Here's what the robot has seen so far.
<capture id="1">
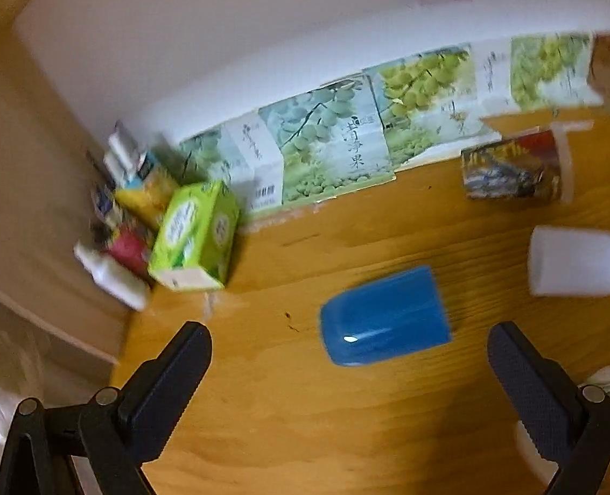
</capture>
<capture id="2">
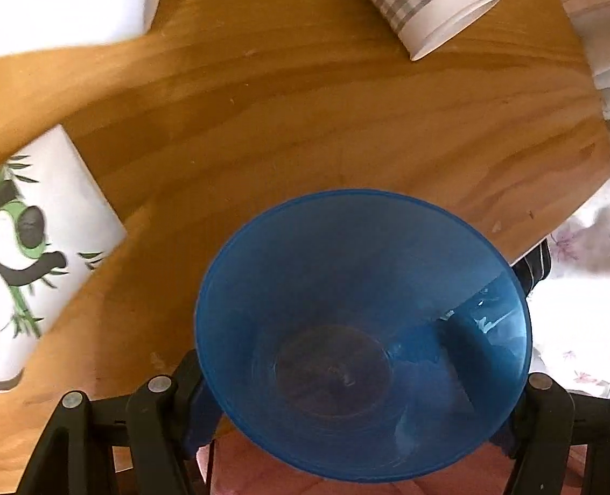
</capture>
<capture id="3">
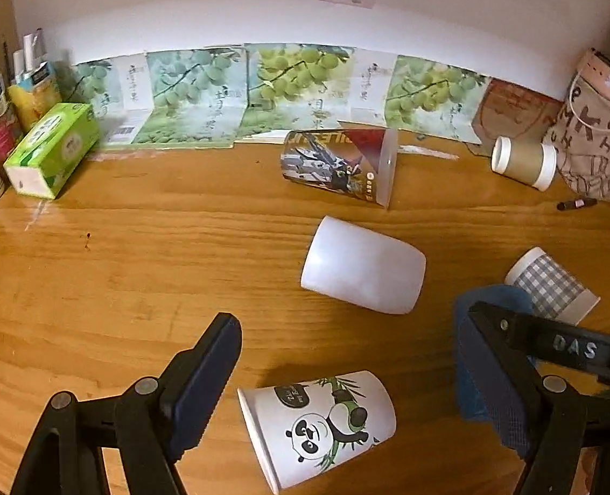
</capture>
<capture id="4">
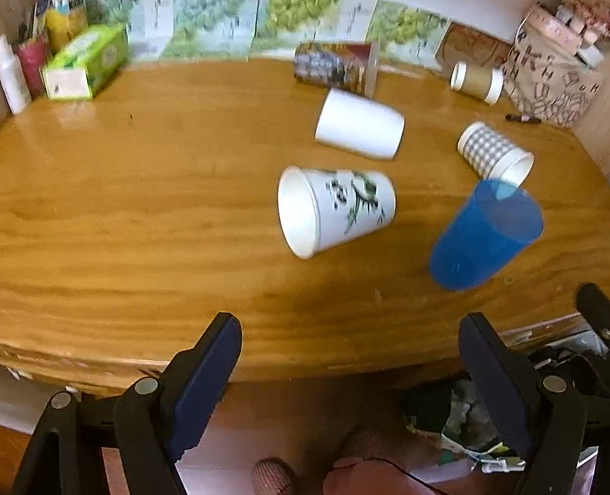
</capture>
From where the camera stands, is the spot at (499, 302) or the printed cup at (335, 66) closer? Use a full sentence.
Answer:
Of the spot at (499, 302) and the printed cup at (335, 66), the one in front from the camera's view is the spot at (499, 302).
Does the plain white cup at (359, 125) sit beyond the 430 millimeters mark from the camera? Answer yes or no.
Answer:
No.
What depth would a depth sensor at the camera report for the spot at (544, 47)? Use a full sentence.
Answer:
In camera coordinates, the spot at (544, 47) has a depth of 406 millimeters.
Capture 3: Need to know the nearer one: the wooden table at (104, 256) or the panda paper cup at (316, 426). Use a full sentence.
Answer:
Looking at the wooden table at (104, 256) and the panda paper cup at (316, 426), the camera sits closer to the panda paper cup.
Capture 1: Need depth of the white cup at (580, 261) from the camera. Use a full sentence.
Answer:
From the look of it, the white cup at (580, 261) is 192 millimeters from the camera.
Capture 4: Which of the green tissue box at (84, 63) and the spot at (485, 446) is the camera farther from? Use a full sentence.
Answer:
Comparing how far the green tissue box at (84, 63) and the spot at (485, 446) are from the camera, the farther is the spot at (485, 446).
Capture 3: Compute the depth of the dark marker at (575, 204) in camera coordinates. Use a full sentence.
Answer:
The picture puts the dark marker at (575, 204) at a depth of 366 millimeters.
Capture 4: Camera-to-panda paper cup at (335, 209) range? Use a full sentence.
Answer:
The picture puts the panda paper cup at (335, 209) at a depth of 243 millimeters.
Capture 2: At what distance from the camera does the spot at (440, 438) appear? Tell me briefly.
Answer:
The depth of the spot at (440, 438) is 74 millimeters.
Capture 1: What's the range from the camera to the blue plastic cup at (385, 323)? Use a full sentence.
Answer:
The distance between the camera and the blue plastic cup at (385, 323) comes out to 243 millimeters.
